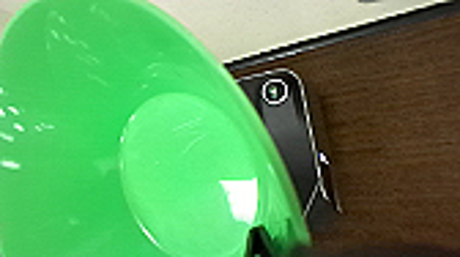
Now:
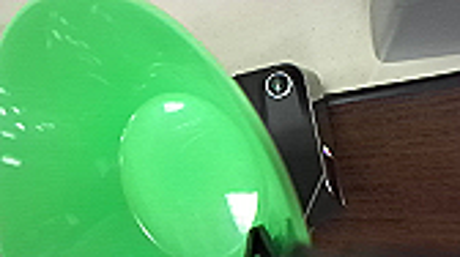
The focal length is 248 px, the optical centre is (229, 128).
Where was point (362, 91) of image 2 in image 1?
[343, 33]
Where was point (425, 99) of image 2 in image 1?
[401, 35]
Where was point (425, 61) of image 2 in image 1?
[401, 0]
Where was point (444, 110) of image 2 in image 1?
[418, 43]
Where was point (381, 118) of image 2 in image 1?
[361, 56]
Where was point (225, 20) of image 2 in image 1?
out of view
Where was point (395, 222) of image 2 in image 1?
[374, 152]
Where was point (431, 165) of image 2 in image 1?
[406, 95]
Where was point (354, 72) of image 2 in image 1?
[336, 16]
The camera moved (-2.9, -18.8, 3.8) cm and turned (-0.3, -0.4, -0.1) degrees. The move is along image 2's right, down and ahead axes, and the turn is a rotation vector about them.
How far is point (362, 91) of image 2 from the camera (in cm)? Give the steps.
Same point in image 1: (343, 33)
Lens distortion: small
With the camera's turn undone = (343, 33) rotated by (0.3, 0.4, 0.1) degrees = (346, 31)
Disparity in y = 31 - 91 = -60 px
Pixels from centre = 31 - 128 = -97 px
Depth = (focal length · move down - pixels from centre · move ahead) / disparity = (248 · (-18.8) - (-97) · 3.8) / (-60) = (-4662.4 - (-368.6)) / (-60) = -4293.8 / (-60) = 71.6 cm
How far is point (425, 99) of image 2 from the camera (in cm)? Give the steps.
Same point in image 1: (401, 35)
Lens distortion: small
With the camera's turn undone = (401, 35) rotated by (0.3, 0.4, 0.1) degrees = (404, 33)
Disparity in y = 33 - 99 = -66 px
Pixels from centre = 33 - 128 = -95 px
Depth = (focal length · move down - pixels from centre · move ahead) / disparity = (248 · (-18.8) - (-95) · 3.8) / (-66) = (-4662.4 - (-361)) / (-66) = -4301.4 / (-66) = 65.2 cm
